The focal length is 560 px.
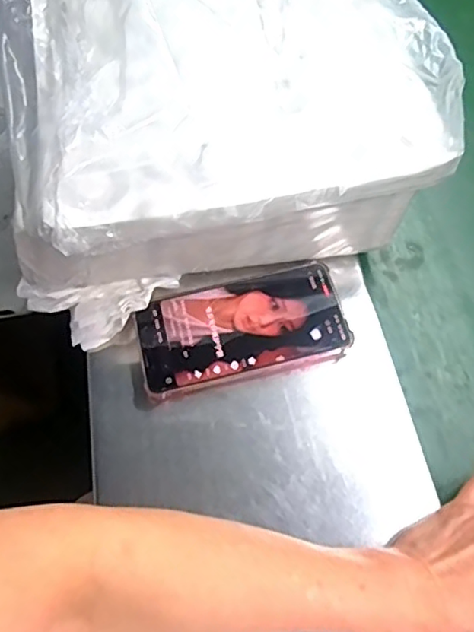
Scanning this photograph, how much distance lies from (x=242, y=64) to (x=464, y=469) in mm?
353

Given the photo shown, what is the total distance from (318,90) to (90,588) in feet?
1.155

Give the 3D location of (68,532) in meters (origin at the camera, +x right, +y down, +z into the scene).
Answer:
(-0.078, 0.098, 0.272)

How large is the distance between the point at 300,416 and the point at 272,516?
0.071 m

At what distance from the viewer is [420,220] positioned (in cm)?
52.9

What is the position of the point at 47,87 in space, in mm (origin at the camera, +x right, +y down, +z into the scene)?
(-146, -176, 407)

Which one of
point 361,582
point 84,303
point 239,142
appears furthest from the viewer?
point 84,303

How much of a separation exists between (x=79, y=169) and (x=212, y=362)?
0.178 metres

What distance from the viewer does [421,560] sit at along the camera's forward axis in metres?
0.366

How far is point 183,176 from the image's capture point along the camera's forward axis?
376 millimetres

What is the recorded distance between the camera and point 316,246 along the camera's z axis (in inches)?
18.02

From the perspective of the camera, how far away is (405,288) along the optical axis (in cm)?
50.4

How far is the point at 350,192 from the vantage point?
386 millimetres

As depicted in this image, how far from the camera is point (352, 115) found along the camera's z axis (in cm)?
40.3

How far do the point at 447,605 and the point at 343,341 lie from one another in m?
0.175

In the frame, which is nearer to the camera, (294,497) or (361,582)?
(361,582)

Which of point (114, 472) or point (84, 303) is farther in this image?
point (84, 303)

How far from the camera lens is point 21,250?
40.6 cm

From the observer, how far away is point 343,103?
0.404m

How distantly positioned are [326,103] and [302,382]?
0.703ft

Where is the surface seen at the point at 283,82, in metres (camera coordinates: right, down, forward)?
(0.037, -0.184, 0.418)

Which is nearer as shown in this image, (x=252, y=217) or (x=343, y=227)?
(x=252, y=217)

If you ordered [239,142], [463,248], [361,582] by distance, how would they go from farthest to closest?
[463,248] → [239,142] → [361,582]
